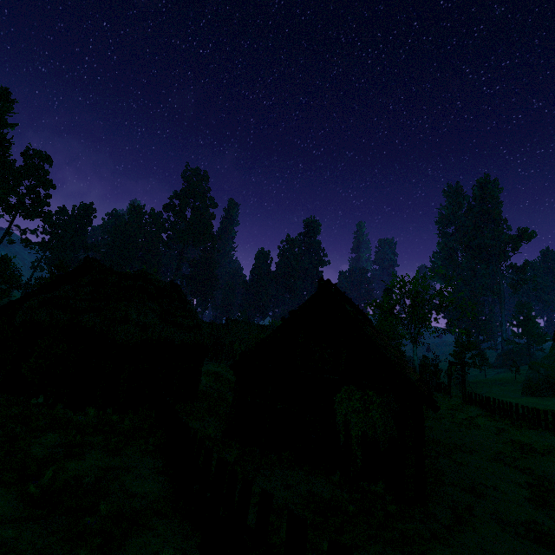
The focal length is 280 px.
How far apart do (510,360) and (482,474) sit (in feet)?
274

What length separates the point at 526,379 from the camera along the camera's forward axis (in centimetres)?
4159

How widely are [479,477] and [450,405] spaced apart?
49.5 feet

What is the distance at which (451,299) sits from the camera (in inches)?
1411

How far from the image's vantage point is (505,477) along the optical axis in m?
13.4

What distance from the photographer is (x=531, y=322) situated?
222 feet

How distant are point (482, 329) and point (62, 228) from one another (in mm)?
112022

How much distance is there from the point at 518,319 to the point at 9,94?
11673cm

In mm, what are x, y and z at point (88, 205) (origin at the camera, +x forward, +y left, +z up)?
(75312, 51424, 19652)

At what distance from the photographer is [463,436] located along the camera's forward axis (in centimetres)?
1956

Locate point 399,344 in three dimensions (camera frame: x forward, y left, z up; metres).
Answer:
(59.28, -26.03, -14.36)

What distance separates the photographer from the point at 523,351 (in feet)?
246

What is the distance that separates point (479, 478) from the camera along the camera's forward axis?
12.8 metres

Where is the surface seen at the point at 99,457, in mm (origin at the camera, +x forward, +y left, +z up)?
(6781, 4355, -4397)

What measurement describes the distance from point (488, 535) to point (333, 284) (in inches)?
397

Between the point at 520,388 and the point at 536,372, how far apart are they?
778cm

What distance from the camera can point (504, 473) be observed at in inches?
547

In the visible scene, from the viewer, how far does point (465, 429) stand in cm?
2048
